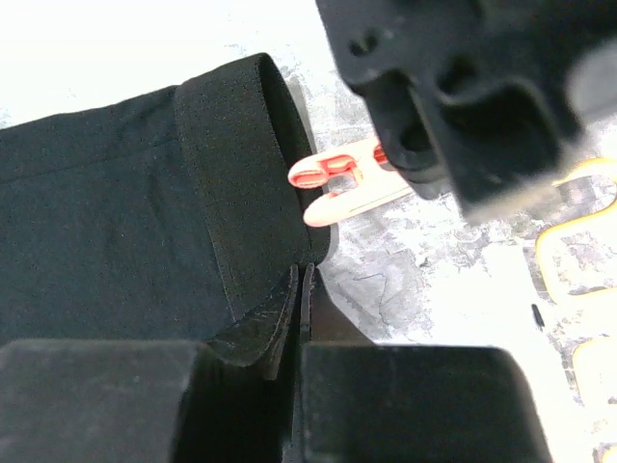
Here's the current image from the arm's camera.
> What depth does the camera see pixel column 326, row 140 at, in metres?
Roughly 0.146 m
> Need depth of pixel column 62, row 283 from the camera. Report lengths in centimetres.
Roughly 15.7 cm
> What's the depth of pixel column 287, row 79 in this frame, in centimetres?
Roughly 14.4 cm
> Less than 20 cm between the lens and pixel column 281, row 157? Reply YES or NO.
YES
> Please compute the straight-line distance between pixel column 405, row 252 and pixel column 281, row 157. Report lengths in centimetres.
Roughly 6.1 cm
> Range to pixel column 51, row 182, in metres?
Roughly 0.151 m
